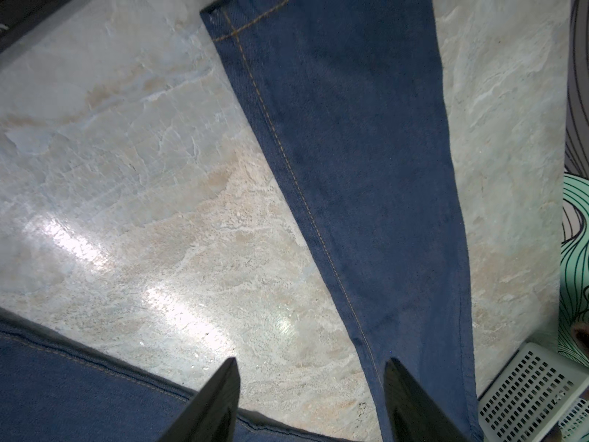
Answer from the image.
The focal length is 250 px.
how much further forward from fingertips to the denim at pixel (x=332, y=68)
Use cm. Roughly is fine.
14 centimeters
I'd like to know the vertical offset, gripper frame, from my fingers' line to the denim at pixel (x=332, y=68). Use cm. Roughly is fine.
Up by 10 centimeters
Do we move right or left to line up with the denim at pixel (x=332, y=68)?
Right
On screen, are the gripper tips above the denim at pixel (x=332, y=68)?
No
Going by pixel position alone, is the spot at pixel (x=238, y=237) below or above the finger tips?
Above
